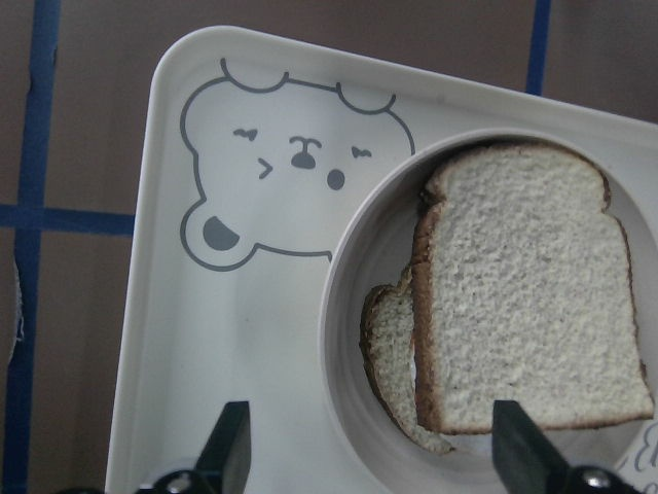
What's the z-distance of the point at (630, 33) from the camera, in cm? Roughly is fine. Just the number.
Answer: 28
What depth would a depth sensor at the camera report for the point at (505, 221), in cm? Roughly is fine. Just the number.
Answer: 22
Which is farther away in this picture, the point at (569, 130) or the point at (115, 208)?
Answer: point at (569, 130)
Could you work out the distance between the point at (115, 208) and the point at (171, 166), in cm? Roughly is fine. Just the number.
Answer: 3
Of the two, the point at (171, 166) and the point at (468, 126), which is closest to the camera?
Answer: point at (171, 166)
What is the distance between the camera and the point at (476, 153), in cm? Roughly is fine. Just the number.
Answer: 22
